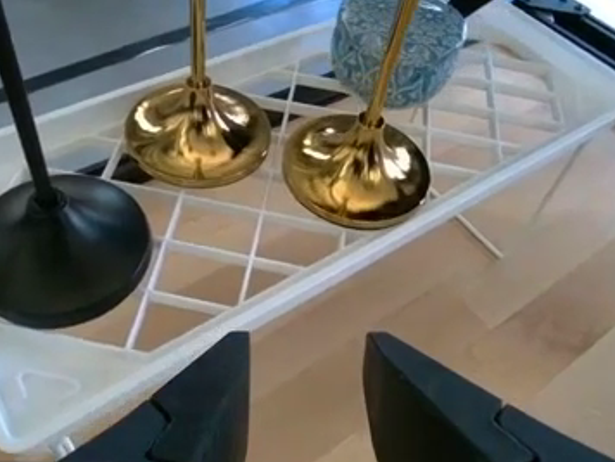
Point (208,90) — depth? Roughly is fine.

24 centimeters

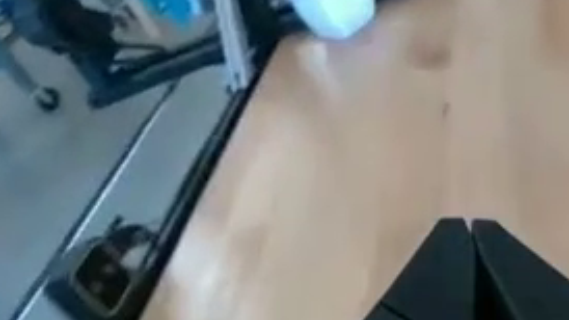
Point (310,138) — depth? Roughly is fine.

60 centimeters

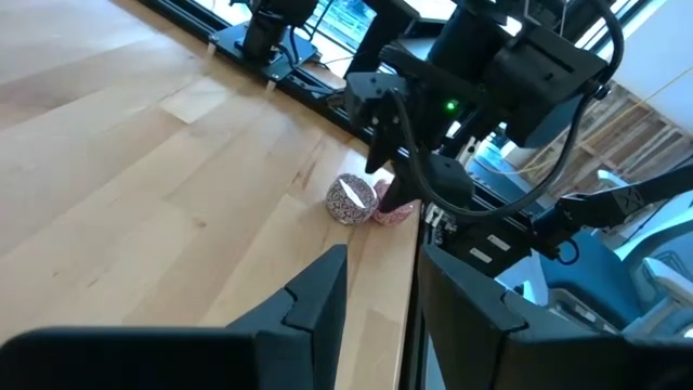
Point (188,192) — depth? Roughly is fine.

36 centimeters

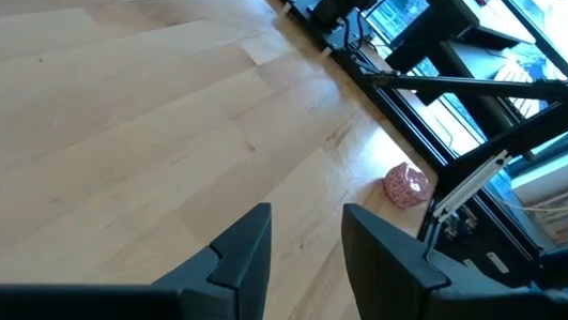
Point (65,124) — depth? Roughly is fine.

29 centimeters

